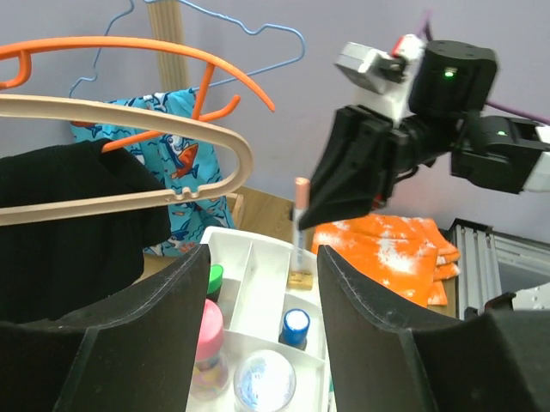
How wide is the blue cap at (296, 319) from the gripper's point of view? -> 2.6 cm
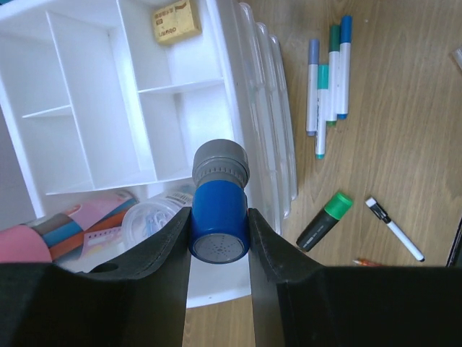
How wide is the green cap at (341, 202) from the gripper's point of view? -> 3.4 cm
